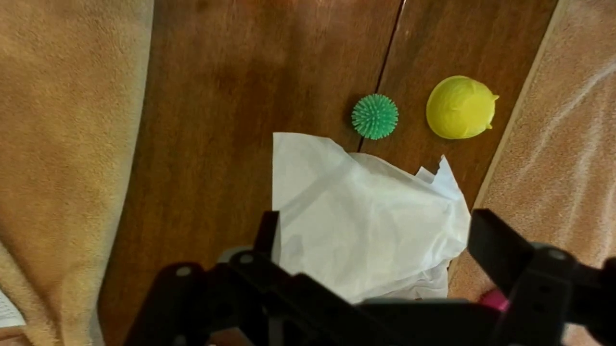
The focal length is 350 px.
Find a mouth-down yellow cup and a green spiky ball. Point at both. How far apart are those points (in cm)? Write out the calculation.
Mouth-down yellow cup: pixel (460, 109), depth ≈ 30.4 cm
Green spiky ball: pixel (375, 117), depth ≈ 29.6 cm
Offset across the image ≈ 7.5 cm
Depth offset = 30.4 − 29.6 = 0.8 cm
Straight-line distance = √(offset across the image² + depth offset²) = √(7.5² + 0.8²) = 7.5 cm
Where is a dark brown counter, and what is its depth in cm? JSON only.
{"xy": [207, 144], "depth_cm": 30.6}
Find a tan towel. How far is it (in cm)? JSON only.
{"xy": [563, 158], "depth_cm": 36.9}
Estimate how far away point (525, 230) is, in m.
0.384
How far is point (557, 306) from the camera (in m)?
0.085
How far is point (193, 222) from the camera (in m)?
0.321
